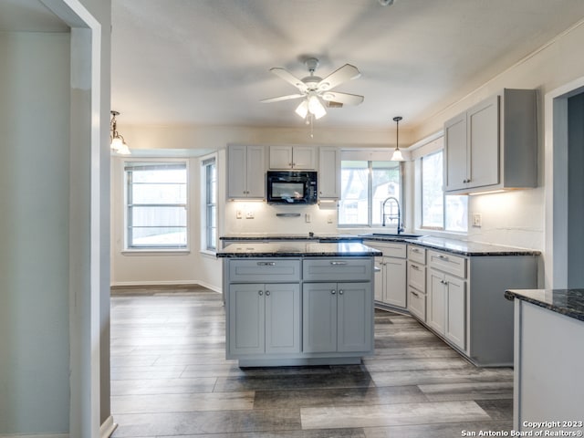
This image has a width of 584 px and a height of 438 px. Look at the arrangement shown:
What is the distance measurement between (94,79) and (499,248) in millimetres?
3133

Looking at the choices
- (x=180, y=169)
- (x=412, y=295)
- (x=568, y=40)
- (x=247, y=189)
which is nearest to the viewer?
(x=568, y=40)

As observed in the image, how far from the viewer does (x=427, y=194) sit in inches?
171

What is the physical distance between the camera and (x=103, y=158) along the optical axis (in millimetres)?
1551

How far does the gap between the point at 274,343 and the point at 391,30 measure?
2.44 m

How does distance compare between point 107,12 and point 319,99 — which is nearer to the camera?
point 107,12

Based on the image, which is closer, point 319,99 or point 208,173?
point 319,99

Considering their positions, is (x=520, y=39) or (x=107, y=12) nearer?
(x=107, y=12)

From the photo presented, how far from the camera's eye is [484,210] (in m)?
2.98

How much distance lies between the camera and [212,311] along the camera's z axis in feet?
12.0

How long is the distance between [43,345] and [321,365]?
1796mm

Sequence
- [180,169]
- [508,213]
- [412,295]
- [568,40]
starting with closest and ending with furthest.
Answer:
1. [568,40]
2. [508,213]
3. [412,295]
4. [180,169]

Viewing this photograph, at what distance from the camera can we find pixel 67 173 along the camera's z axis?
1533 millimetres

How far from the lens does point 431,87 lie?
10.1ft

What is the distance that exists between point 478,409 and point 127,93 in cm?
417

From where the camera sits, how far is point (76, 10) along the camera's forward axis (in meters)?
1.32

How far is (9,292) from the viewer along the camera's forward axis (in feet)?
5.00

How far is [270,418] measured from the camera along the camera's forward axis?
172 cm

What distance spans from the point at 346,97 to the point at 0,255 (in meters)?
2.56

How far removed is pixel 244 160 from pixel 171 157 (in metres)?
1.62

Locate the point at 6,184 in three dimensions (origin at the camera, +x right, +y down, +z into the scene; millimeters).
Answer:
(-1481, -178, 1521)

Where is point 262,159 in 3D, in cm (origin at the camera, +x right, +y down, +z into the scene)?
(-43, -87, 426)

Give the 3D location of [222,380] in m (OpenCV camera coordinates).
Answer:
(-0.51, 1.17, 2.13)
